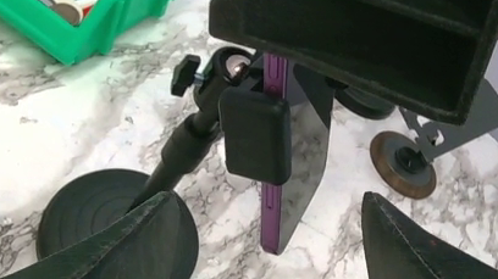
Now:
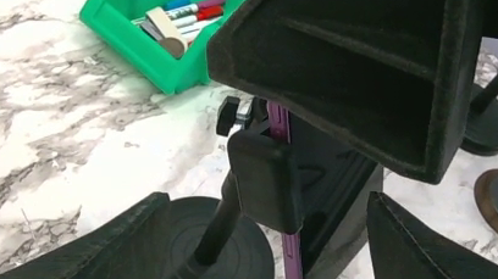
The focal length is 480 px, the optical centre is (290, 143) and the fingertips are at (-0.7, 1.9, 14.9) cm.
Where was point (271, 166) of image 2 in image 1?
[269, 121]
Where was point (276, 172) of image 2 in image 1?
[273, 127]
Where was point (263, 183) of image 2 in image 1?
[258, 138]
